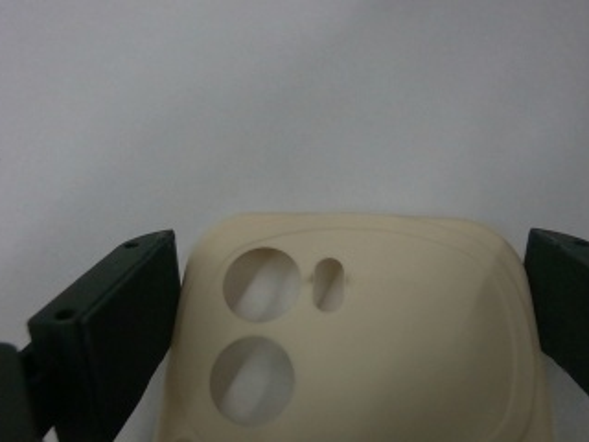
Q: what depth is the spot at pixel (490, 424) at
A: Maybe 73 mm.
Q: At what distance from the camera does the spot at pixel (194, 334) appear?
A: I'd estimate 84 mm.
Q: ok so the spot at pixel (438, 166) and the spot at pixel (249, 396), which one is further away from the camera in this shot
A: The spot at pixel (438, 166) sits farther back.
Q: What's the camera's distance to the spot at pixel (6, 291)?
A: The spot at pixel (6, 291) sits about 114 mm away.
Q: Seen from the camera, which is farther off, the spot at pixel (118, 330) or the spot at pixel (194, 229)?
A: The spot at pixel (194, 229) is farther.
